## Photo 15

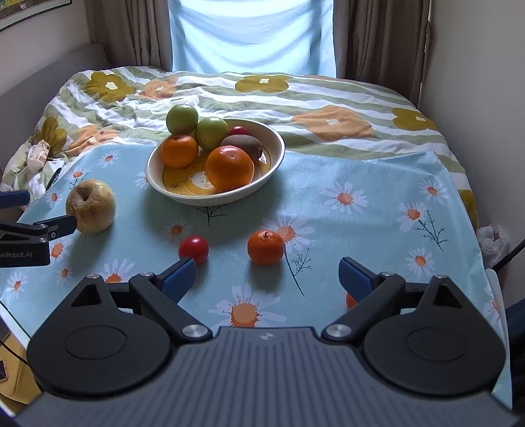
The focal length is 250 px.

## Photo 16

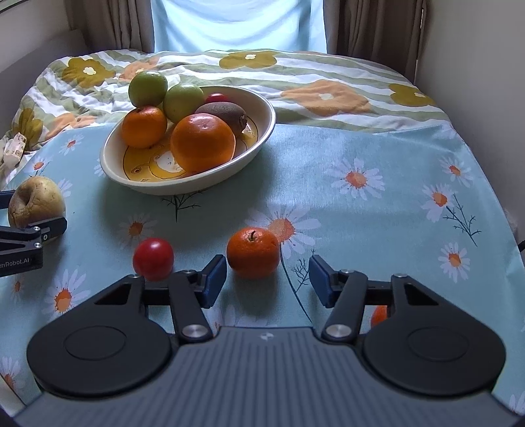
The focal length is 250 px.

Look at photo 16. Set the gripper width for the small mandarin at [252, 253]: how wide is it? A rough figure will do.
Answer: 4 centimeters
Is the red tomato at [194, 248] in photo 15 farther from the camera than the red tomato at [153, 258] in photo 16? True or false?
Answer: true
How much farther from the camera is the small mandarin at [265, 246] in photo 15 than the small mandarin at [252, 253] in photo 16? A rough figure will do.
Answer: 8 centimeters
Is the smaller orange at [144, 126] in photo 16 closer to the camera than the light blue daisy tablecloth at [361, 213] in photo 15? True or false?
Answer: true
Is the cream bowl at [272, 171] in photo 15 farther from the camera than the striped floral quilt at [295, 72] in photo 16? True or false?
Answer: false
